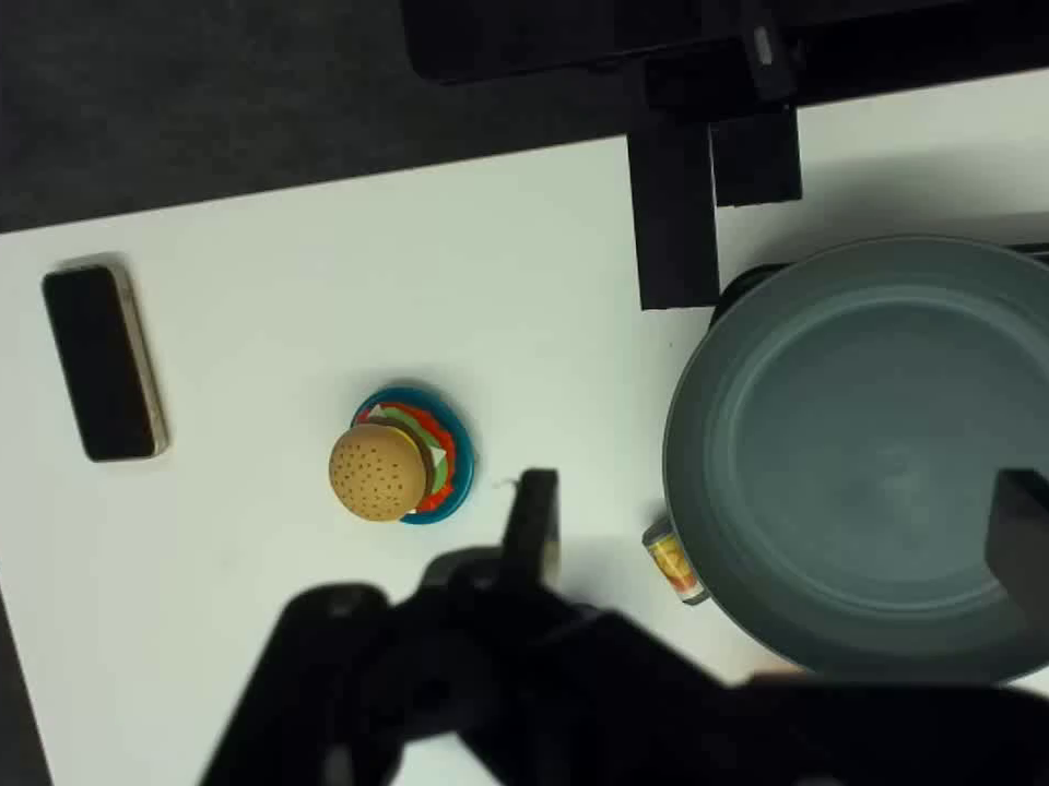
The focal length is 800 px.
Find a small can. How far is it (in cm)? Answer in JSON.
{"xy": [660, 538], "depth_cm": 50.5}
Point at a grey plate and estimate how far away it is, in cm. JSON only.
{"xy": [917, 367], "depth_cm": 44.8}
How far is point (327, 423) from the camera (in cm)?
58.9
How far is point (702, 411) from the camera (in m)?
0.455
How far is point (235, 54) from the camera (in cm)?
137.8
